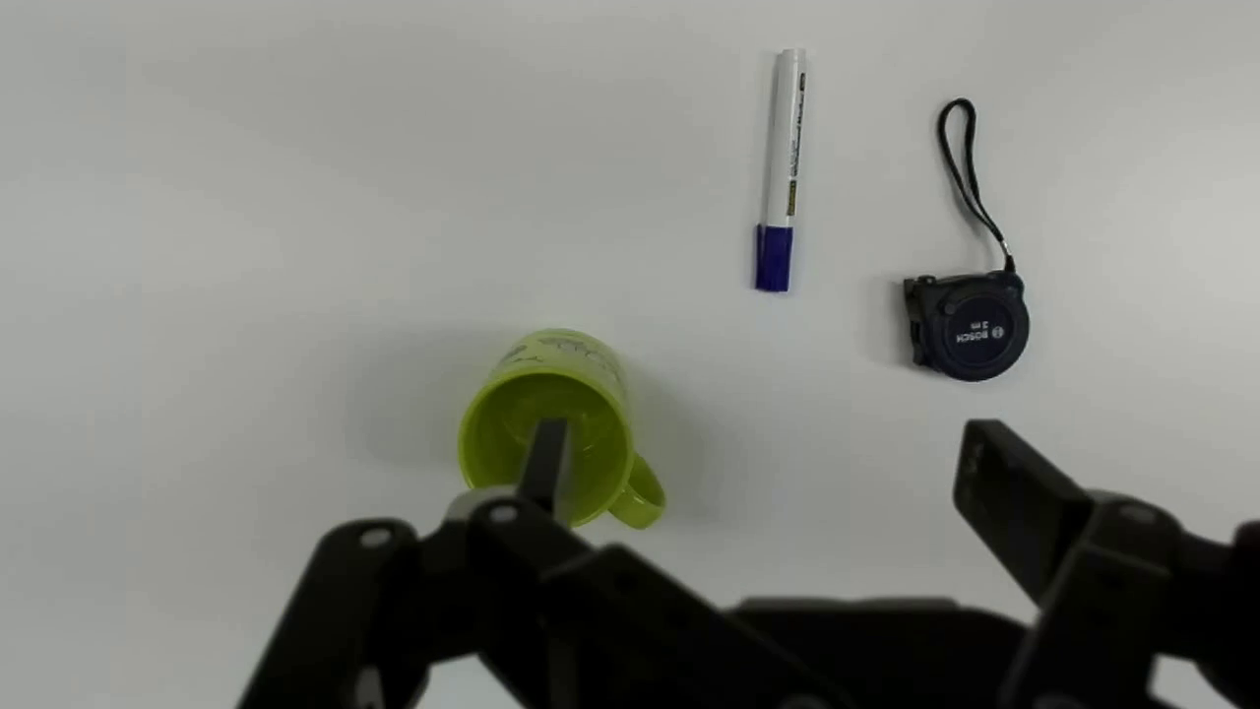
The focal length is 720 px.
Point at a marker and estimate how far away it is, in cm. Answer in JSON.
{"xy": [785, 148], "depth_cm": 41.0}
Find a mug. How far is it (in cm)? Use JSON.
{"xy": [563, 354], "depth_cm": 36.8}
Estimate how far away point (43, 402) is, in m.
0.436
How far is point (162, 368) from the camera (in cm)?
43.2
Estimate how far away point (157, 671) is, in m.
0.485
